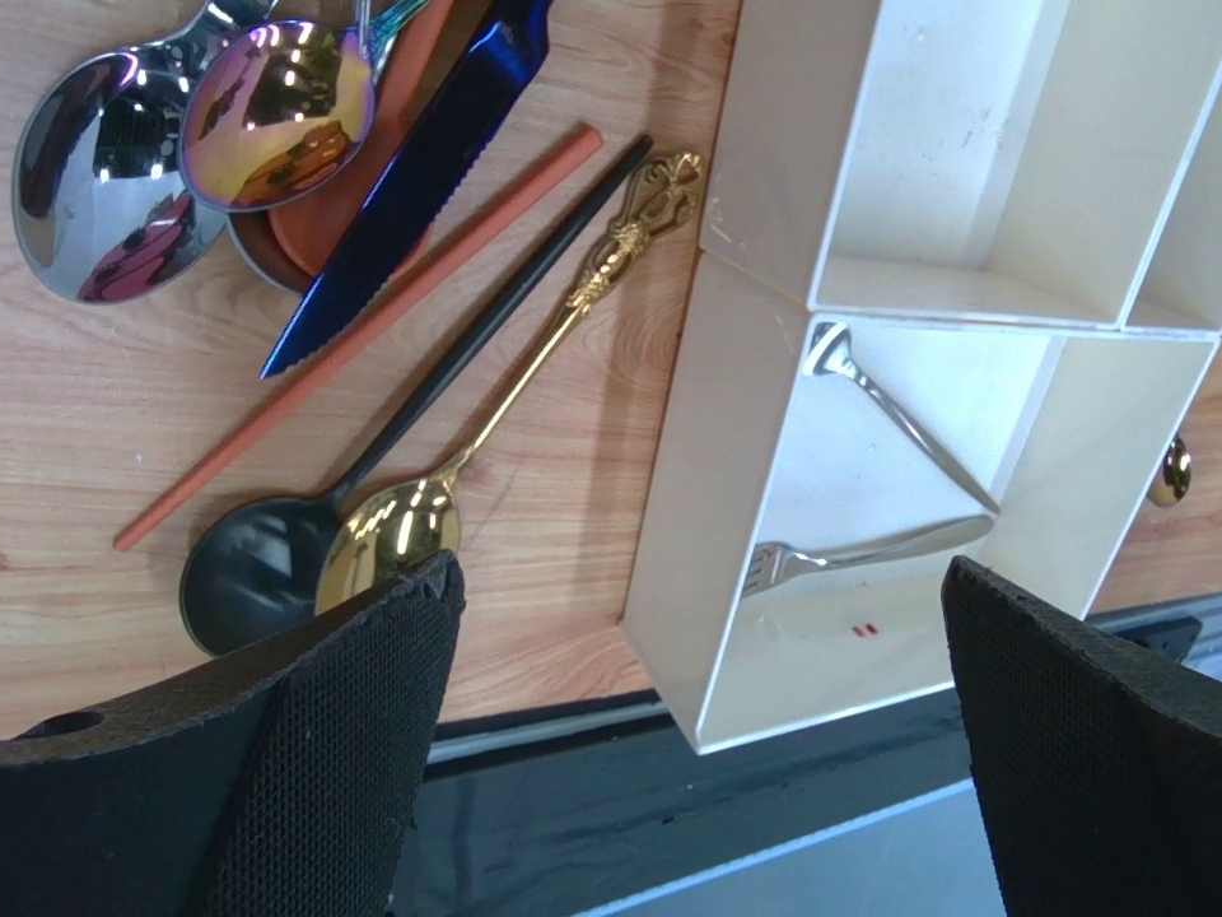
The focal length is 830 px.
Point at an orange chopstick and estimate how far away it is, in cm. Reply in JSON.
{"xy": [358, 334], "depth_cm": 24.7}
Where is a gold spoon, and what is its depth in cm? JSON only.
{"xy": [386, 534], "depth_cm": 27.5}
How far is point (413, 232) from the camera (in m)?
0.22
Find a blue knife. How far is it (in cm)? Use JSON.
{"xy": [414, 182], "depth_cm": 21.6}
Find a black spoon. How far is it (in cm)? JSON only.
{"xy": [259, 562], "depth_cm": 24.7}
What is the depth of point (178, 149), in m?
0.19
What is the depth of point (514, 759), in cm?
36.8
